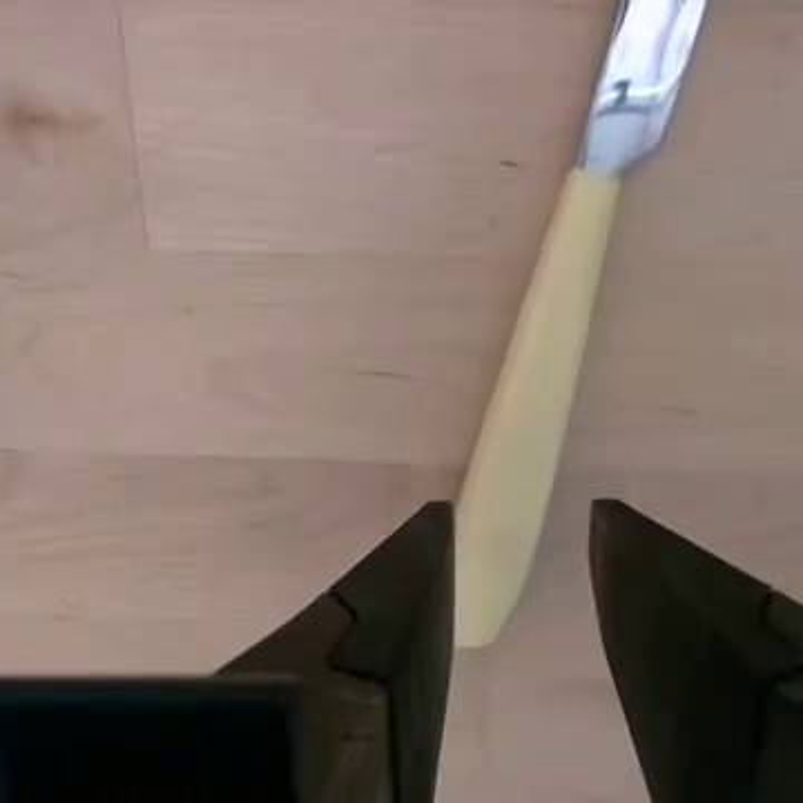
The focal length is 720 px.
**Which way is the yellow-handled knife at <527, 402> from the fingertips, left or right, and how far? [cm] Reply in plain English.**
From here, 0.7 cm to the right.

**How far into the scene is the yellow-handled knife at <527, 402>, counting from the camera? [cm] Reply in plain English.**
16.5 cm.

